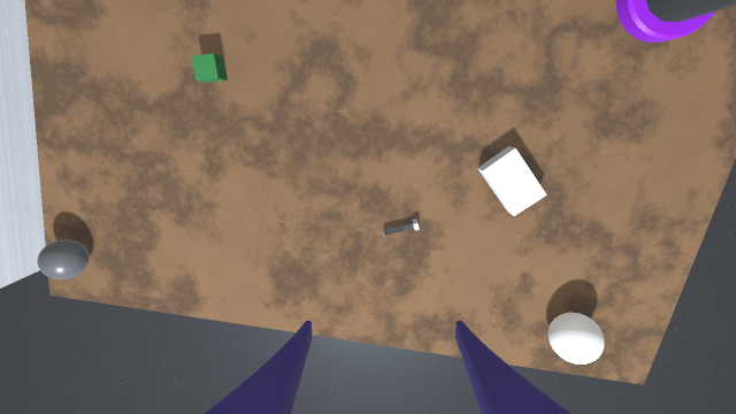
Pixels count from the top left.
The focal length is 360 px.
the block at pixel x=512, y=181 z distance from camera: 0.384 metres
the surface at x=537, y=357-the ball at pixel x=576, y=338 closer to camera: The ball at pixel x=576, y=338
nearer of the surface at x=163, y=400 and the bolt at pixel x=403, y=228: The bolt at pixel x=403, y=228
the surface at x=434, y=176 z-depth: 0.407 metres
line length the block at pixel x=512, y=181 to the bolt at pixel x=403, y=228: 0.129 metres
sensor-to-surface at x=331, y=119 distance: 0.395 metres
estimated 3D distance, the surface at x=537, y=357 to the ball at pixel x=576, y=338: 0.081 metres
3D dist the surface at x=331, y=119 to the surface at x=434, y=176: 0.131 metres
